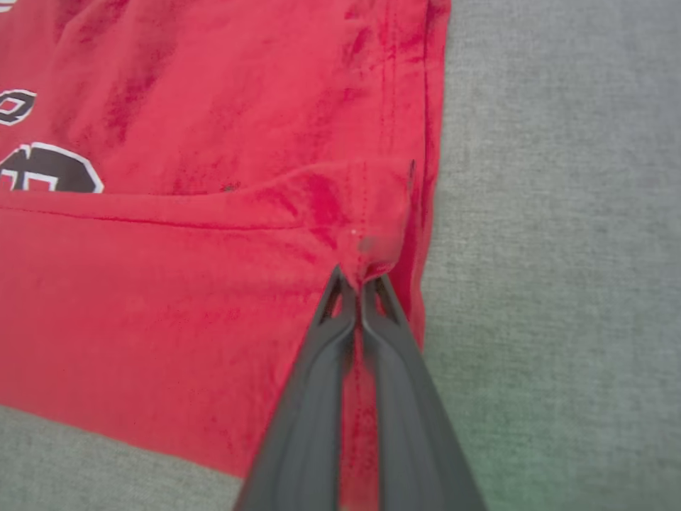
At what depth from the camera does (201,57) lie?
0.171 meters

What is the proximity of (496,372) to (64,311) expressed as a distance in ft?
0.537

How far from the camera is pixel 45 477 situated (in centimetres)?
12.8

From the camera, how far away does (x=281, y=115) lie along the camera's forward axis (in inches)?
5.83

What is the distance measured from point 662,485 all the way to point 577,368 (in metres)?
0.038

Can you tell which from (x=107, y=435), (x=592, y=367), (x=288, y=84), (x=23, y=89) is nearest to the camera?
(x=592, y=367)

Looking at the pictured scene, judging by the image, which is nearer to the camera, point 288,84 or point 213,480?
point 213,480

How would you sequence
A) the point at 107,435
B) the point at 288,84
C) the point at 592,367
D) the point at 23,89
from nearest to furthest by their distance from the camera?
the point at 592,367, the point at 107,435, the point at 288,84, the point at 23,89

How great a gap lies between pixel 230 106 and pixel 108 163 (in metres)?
0.062

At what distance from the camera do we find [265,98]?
0.153 meters

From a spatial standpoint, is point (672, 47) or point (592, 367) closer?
point (592, 367)

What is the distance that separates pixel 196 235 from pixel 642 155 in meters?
0.169

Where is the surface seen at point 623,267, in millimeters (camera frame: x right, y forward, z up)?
(92, 108, -4)

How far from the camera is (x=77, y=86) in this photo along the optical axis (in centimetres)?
17.9

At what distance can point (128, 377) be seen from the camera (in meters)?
0.130

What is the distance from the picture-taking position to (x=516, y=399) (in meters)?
0.104

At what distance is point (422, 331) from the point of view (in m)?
0.112

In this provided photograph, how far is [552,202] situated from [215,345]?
0.129 meters

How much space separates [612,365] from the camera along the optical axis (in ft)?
0.333

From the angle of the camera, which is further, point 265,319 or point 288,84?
point 288,84

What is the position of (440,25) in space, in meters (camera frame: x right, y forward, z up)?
(0.044, 0.151, 0.103)

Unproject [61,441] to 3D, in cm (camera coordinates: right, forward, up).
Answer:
(-10.4, 13.0, -6.9)

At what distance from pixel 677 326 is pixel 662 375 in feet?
0.052
